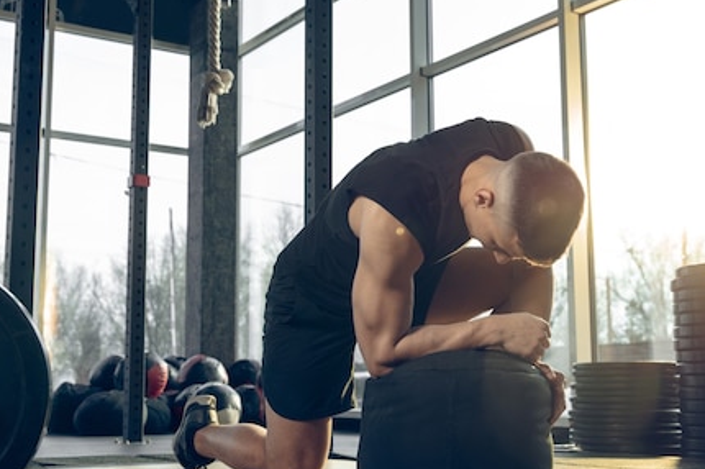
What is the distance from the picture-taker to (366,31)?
6.80 metres

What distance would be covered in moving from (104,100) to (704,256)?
16.7 ft

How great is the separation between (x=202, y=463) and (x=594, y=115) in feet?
10.2

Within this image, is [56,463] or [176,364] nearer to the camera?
[56,463]

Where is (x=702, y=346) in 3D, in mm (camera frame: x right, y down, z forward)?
(1306, 421, 3691)

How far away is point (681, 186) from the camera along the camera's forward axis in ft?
14.8

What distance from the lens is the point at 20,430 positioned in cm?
159

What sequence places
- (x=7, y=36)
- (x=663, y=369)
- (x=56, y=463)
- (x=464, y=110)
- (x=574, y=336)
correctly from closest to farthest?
(x=56, y=463)
(x=663, y=369)
(x=574, y=336)
(x=464, y=110)
(x=7, y=36)

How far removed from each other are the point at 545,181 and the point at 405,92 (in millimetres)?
4599

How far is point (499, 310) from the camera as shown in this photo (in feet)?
7.52

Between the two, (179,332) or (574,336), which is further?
(179,332)

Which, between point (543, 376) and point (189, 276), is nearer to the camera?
point (543, 376)

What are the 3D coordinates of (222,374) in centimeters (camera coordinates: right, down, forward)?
(-80, 86, 590)

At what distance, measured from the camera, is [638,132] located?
476cm

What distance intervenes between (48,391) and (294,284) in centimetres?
79

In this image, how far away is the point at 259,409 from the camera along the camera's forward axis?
5.22 m

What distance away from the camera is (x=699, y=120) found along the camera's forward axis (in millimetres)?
4447

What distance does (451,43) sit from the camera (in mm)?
5941

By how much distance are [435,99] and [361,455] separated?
14.0 feet

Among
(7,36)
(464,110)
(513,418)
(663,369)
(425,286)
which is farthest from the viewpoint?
(7,36)

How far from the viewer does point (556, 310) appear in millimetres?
5026

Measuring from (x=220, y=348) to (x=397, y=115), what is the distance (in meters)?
2.65

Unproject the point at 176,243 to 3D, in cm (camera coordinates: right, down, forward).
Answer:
(-151, 8, 823)
